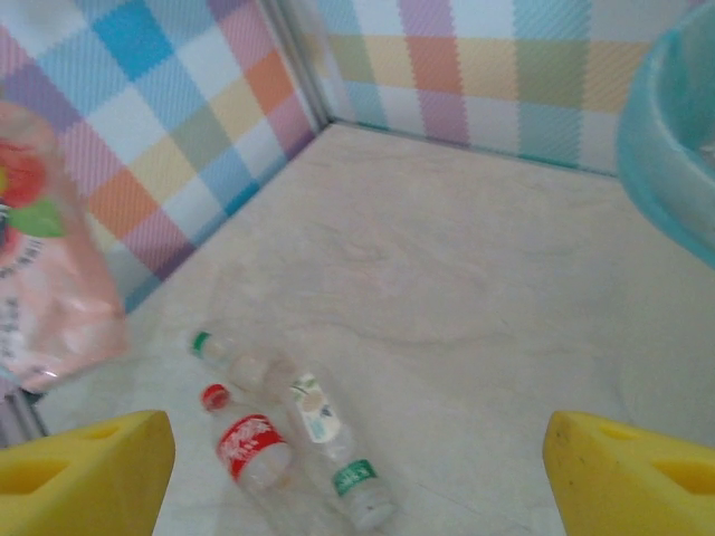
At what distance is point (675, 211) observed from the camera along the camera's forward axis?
181 mm

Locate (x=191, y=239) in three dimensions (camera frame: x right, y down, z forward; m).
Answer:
(-0.299, -0.056, 0.815)

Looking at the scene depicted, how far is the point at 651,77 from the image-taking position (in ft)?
0.708

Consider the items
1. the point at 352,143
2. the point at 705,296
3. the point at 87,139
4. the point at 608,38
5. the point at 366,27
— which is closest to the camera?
the point at 705,296

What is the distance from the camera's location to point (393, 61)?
2.313ft

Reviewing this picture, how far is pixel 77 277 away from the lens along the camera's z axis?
25.2 cm

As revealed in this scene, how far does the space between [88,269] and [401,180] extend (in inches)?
20.67

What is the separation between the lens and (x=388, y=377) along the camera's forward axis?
0.493 m

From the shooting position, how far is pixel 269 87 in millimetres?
824

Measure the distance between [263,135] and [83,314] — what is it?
2.187 feet

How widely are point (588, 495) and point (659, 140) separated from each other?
0.177 metres

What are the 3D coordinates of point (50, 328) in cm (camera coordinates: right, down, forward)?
(-16.8, 3.3, 24.2)

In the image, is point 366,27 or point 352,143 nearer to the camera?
point 366,27

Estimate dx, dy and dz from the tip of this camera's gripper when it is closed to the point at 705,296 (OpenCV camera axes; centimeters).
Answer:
(15.4, -2.3, 9.9)

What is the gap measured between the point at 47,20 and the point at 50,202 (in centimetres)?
46.1

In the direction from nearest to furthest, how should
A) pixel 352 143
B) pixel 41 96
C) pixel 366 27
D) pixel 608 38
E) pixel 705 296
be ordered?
pixel 705 296, pixel 608 38, pixel 41 96, pixel 366 27, pixel 352 143

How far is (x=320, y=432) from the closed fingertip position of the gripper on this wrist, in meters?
0.344

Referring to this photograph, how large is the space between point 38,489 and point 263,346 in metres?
0.528

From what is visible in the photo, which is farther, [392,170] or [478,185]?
[392,170]

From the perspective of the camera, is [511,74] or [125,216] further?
[125,216]

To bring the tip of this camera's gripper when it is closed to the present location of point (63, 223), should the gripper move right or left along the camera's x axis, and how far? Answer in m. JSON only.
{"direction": "left", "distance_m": 0.171}

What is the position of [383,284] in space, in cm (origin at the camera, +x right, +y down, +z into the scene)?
(4.1, 1.9, 57.9)

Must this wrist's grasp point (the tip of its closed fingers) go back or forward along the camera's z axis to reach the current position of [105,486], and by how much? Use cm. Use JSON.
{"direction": "back", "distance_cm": 2.3}

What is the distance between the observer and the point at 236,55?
0.753m

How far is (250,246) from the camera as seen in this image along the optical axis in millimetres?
719

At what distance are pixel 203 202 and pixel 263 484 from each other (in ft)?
1.768

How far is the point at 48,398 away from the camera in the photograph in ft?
2.121
